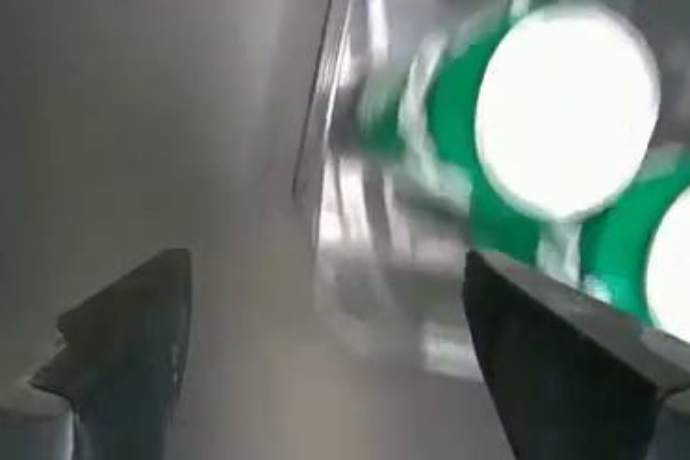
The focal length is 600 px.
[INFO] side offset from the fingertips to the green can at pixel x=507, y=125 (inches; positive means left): -2.3
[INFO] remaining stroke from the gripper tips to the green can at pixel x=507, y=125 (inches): 2.7
